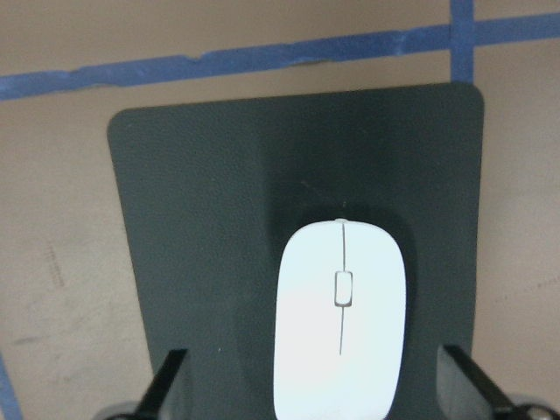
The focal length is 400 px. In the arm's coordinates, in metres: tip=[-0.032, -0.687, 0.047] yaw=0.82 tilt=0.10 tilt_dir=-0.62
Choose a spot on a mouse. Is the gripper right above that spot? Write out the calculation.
Mouse: at (341, 297)
Where the gripper would land: (308, 334)
Gap right in the image: about 0.015 m
Gap up in the image: about 0.018 m
Image right, in the arm's axes = (cos(yaw), sin(yaw)) = (cos(0.82), sin(0.82)) = (0.682, 0.731)
Image up, in the arm's axes = (-sin(yaw), cos(yaw)) = (-0.731, 0.682)
Move = gap right * image right + gap up * image up = 0.015 * (0.682, 0.731) + 0.018 * (-0.731, 0.682) = (-0.003, 0.023) m
New position = tip + move = (-0.032, -0.687) + (-0.003, 0.023) = (-0.035, -0.664) m
Distance to move = sqrt((-0.003)^2 + 0.023^2) = 0.023 m
Lined up (within 0.02 m)? 0.023 >= 0.02, so no
